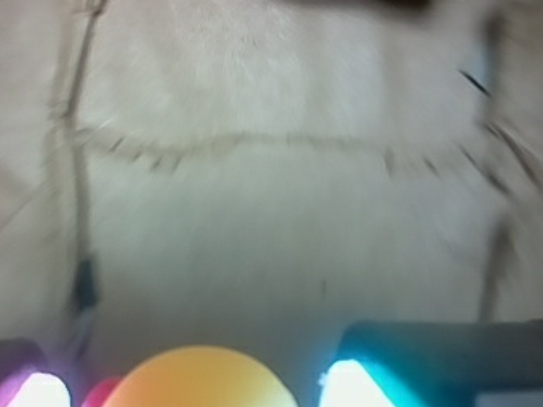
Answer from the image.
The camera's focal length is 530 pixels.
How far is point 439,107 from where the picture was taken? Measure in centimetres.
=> 13.9
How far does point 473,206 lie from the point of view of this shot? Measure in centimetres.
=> 14.2
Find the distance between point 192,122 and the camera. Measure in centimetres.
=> 13.2
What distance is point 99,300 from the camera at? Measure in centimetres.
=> 13.2
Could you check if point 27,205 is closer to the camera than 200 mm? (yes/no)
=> Yes
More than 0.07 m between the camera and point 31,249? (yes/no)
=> Yes
